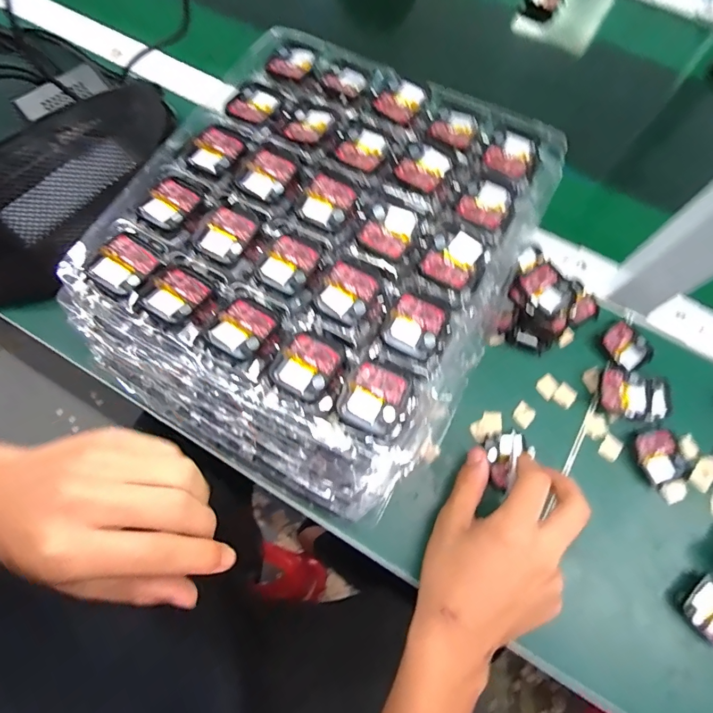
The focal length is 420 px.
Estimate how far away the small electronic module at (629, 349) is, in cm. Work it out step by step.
Edge pixels: (606, 328), (644, 364)
Physical size ≈ 4.6 cm
Apparent size = √((644 − 606)² + (364 − 328)²) = 52 px
Distance = focal length × physical size ÷ apparent size = 420 × 4.6 ÷ 52 = 37.2 cm
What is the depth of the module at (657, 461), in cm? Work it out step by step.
Edge pixels: (647, 430), (670, 482)
Physical size ≈ 4.7 cm
Apparent size = √((670 − 647)² + (482 − 430)²) = 57 px
Distance = focal length × physical size ÷ apparent size = 420 × 4.7 ÷ 57 = 34.6 cm
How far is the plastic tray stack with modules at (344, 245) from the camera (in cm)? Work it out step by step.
Edge pixels: (433, 82), (254, 479)
Physical size ≈ 35.7 cm
Apparent size = √((433 − 254)² + (479 − 82)²) = 435 px
Distance = focal length × physical size ÷ apparent size = 420 × 35.7 ÷ 435 = 34.5 cm
